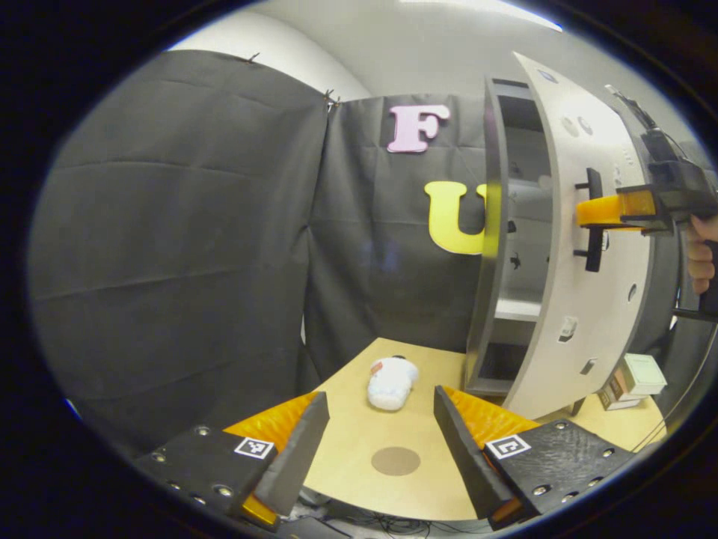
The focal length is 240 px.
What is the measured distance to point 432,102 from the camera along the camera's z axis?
2.823ft

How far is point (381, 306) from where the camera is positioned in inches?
40.59

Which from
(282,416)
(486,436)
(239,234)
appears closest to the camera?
(486,436)

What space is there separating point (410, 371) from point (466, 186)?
802mm

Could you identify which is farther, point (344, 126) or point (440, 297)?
point (344, 126)

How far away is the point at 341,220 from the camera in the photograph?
40.96 inches

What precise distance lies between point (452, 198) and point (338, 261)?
1.892 ft

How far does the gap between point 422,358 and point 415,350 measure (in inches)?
2.70

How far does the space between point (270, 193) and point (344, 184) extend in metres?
0.340

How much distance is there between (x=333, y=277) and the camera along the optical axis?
3.553 ft

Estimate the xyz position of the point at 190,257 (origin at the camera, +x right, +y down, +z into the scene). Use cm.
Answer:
(-57.4, -4.6, 66.2)

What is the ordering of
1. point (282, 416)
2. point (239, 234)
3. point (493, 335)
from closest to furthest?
point (282, 416) < point (493, 335) < point (239, 234)

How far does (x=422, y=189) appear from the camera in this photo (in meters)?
0.914

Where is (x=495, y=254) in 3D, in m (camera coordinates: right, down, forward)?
(0.265, -0.033, 0.410)

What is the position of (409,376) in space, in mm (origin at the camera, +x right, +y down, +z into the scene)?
(133, 336, 586)

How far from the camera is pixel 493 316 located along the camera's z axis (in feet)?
1.332

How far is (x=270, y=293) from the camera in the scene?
0.932m

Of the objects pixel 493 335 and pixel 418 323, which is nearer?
pixel 493 335

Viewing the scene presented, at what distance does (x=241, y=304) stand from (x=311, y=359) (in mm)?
557

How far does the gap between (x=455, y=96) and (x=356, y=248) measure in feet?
3.305

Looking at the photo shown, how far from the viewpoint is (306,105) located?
36.78 inches

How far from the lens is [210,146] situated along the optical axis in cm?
63.9

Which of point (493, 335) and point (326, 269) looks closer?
point (493, 335)
